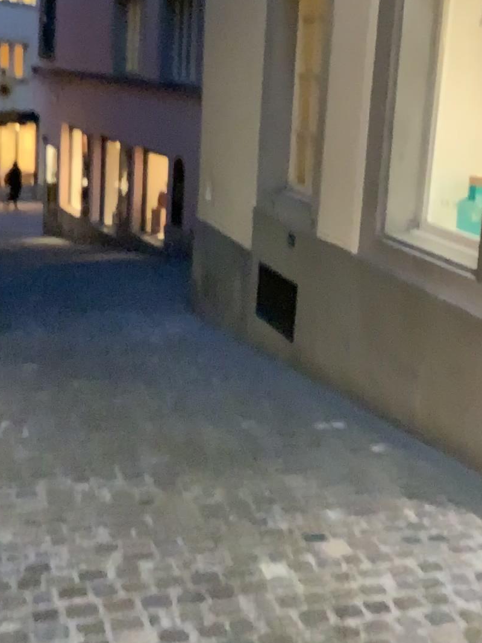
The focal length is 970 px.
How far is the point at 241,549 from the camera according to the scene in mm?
3322

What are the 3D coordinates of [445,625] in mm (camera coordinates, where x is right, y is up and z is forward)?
(578, -855, 2779)

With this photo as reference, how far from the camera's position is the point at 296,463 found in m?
4.27

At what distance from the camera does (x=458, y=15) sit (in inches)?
174

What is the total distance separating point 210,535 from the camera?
344cm

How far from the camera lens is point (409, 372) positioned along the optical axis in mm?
4725

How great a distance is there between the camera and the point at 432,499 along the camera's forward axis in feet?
12.6

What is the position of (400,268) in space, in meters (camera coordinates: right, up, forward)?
(0.80, 0.26, 4.82)

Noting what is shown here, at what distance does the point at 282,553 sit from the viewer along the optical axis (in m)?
3.29

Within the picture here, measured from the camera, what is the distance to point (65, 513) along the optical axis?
363 cm

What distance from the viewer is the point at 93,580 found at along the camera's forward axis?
3059 mm
